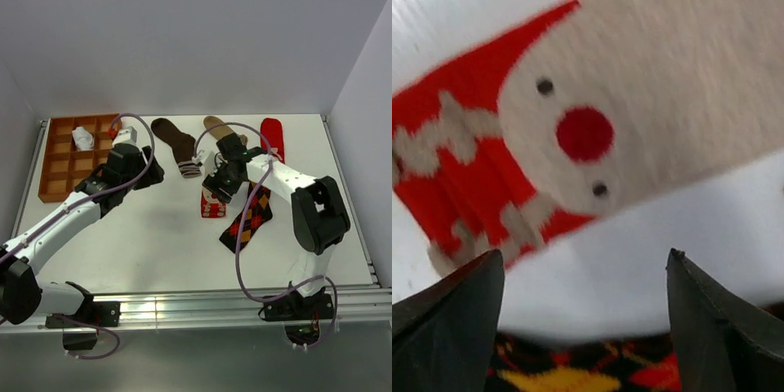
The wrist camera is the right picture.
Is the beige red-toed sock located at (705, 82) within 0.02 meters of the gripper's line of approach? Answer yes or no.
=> no
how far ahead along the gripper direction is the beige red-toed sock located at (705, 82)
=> Roughly 2.3 inches.
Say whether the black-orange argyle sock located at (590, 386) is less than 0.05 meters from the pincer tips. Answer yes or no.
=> no
